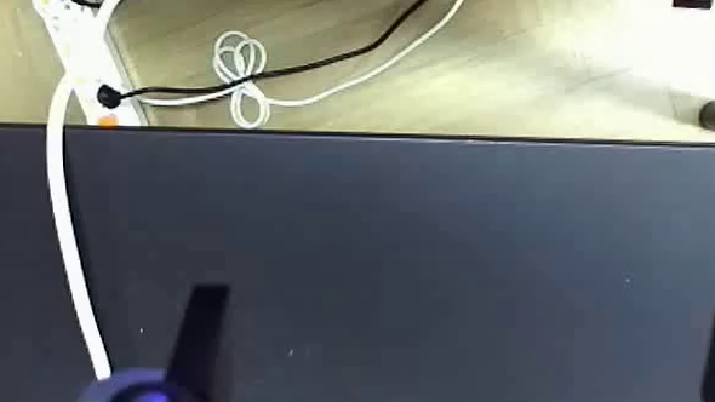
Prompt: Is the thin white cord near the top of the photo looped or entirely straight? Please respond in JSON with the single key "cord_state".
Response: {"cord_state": "looped"}

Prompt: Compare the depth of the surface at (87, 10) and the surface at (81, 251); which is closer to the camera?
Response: The surface at (81, 251) is closest.

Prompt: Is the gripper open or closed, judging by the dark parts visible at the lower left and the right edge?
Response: It appears to be open.

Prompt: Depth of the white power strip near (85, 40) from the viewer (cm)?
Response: The camera is 133 cm from the white power strip near (85, 40).

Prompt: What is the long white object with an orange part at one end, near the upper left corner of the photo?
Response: It is a power strip.

